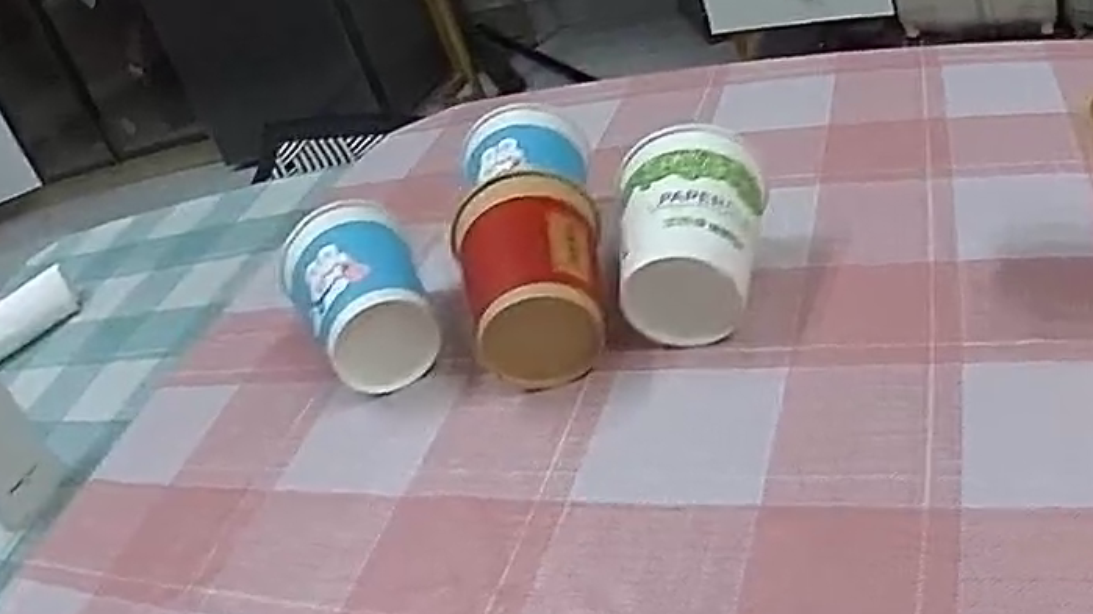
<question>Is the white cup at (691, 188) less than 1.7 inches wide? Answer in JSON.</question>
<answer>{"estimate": false}</answer>
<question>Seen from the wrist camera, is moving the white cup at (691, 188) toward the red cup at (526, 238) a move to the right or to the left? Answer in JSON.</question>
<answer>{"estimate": "left"}</answer>
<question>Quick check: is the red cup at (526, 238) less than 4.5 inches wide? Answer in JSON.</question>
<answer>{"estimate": true}</answer>
